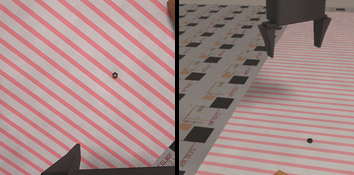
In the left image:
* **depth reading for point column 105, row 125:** 338 mm.
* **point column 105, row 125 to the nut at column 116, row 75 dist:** 105 mm.
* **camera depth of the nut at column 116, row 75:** 314 mm.
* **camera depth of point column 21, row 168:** 371 mm.
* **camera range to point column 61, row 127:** 347 mm.
